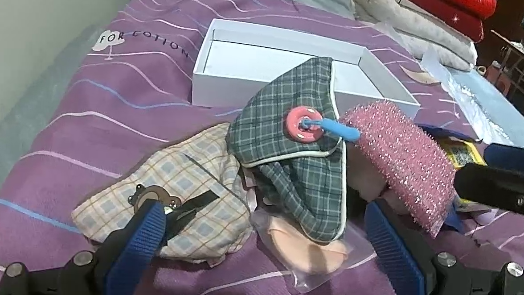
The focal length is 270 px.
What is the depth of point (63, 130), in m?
0.155
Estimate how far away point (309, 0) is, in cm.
80.1
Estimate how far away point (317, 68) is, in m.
0.194
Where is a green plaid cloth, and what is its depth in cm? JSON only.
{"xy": [305, 177], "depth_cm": 15.8}
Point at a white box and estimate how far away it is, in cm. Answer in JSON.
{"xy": [241, 56], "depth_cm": 38.6}
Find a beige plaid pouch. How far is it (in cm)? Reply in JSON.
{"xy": [191, 167], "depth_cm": 15.2}
